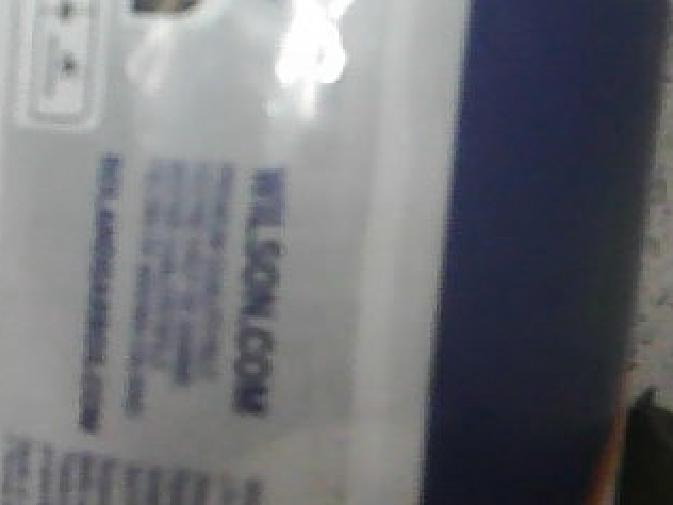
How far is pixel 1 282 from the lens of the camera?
8.3 centimetres

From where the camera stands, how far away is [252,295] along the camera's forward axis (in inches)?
3.07

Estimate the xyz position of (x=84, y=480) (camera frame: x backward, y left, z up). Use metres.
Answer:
(-0.081, 0.020, -0.018)

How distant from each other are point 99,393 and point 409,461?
24mm

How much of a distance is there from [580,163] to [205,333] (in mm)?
33

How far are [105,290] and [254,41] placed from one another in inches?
0.87

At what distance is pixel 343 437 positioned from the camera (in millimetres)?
80

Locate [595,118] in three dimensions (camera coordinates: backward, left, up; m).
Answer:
(-0.086, -0.021, 0.011)

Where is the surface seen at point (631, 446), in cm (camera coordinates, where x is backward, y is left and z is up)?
(-11.4, -3.1, -2.0)

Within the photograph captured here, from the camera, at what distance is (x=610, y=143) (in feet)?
0.288

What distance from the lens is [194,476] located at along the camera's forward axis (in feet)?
0.261

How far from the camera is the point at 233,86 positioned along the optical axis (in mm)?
76

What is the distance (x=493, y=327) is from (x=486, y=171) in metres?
0.012

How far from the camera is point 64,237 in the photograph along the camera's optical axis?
0.080 metres

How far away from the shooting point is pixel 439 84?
3.07 inches

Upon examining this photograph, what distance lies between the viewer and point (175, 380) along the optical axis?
79mm
